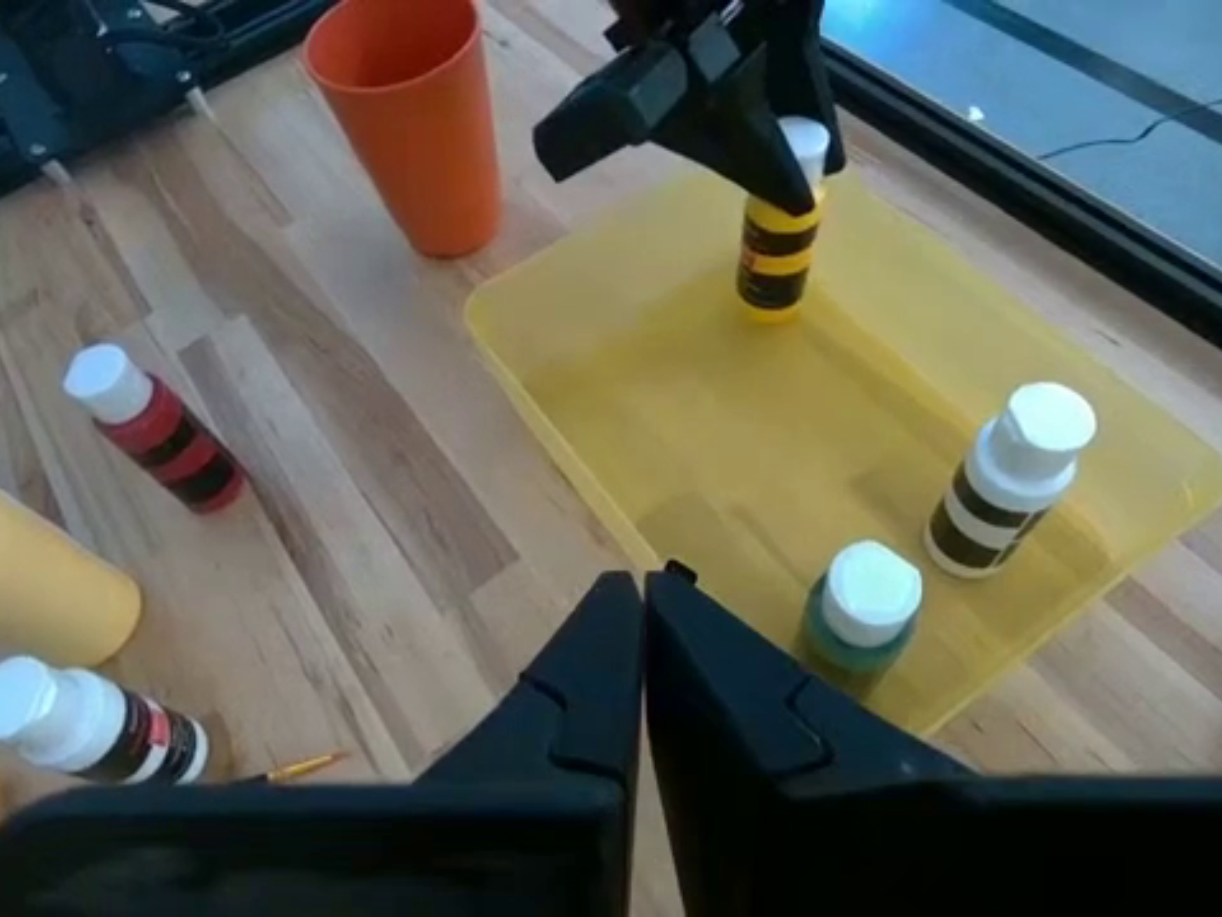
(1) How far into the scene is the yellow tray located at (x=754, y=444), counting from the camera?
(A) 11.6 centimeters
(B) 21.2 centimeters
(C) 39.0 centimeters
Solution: C
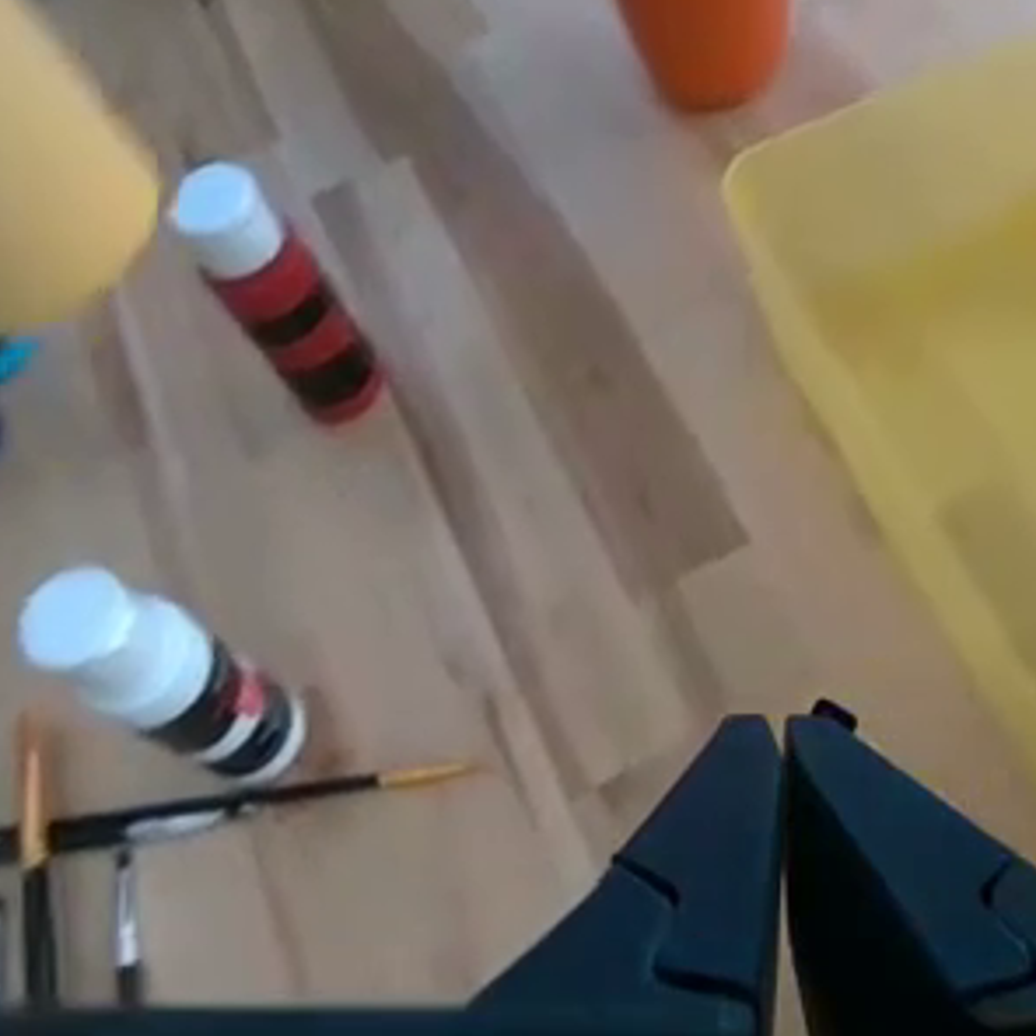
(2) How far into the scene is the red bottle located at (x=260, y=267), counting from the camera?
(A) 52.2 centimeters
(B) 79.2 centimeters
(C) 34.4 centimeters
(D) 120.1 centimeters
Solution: C
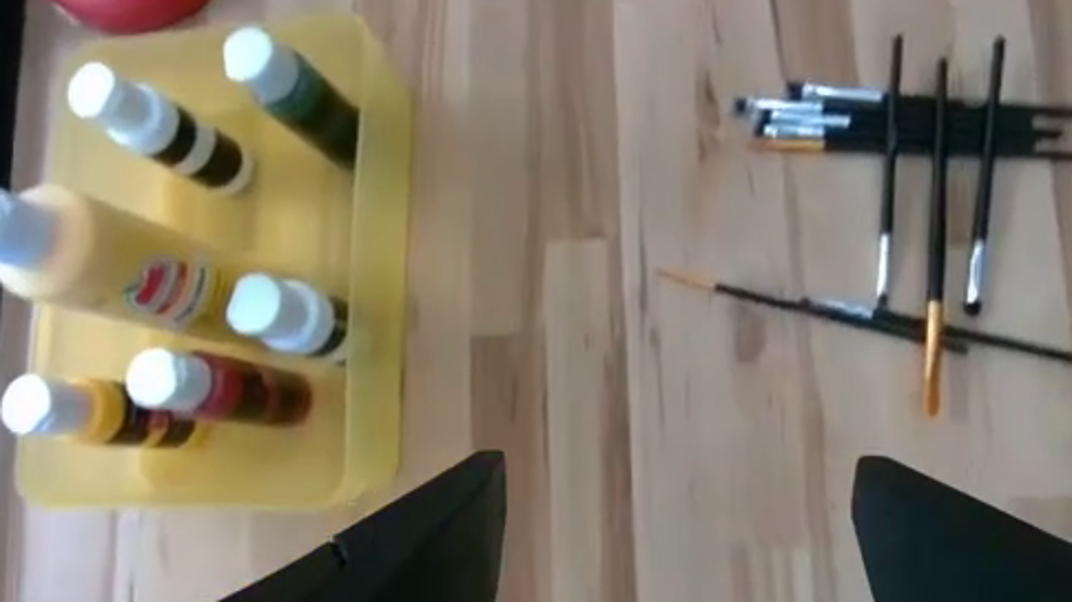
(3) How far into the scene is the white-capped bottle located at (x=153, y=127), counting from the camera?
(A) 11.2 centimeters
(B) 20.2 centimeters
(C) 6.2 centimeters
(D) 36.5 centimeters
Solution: D
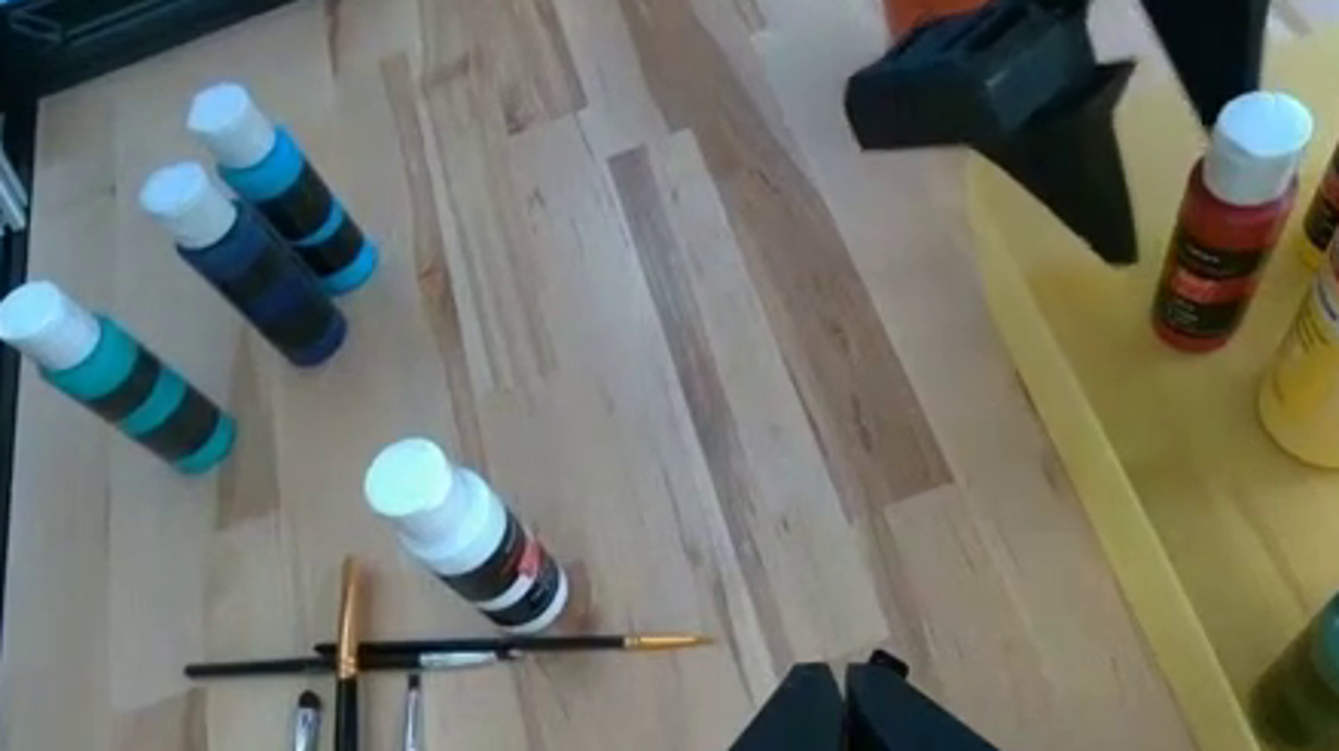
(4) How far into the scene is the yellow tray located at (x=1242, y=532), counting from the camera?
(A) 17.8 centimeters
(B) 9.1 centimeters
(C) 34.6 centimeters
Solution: C
